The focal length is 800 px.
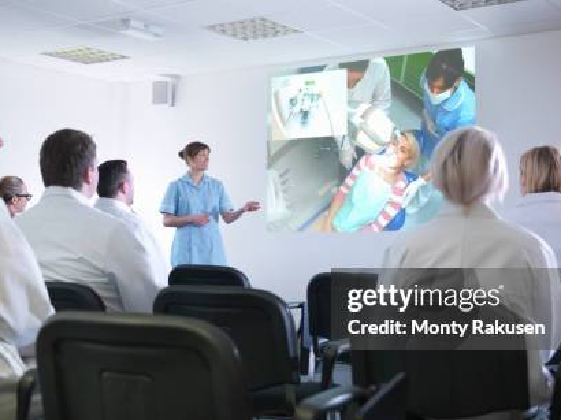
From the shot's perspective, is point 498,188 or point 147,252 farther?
point 147,252

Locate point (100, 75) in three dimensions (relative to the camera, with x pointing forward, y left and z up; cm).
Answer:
(843, 190, 142)

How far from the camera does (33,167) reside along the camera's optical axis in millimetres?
7902

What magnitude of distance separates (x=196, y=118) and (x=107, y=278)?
570cm

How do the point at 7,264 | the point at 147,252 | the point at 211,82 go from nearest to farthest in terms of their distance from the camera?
the point at 7,264, the point at 147,252, the point at 211,82

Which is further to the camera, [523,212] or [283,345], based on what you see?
[523,212]

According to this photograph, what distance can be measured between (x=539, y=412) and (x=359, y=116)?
520 centimetres

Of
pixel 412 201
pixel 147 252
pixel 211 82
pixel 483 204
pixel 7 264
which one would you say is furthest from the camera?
pixel 211 82

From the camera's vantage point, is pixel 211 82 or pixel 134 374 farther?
pixel 211 82

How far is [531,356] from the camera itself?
6.90 ft

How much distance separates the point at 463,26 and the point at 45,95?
4.19 meters

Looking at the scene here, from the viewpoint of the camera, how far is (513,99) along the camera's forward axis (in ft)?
21.5

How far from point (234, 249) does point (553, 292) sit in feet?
19.4

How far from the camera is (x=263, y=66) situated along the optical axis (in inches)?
310

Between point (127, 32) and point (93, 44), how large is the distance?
925 millimetres

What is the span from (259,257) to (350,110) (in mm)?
1707

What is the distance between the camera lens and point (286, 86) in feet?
25.2

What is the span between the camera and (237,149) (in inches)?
314

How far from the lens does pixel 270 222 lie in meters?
7.78

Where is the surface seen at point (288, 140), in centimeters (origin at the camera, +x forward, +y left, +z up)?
(762, -7, 66)

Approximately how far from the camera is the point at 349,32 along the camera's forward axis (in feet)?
21.2

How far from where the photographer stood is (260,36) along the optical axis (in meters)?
6.66

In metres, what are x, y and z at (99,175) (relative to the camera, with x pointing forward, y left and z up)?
(3.55, 0.81, 0.15)
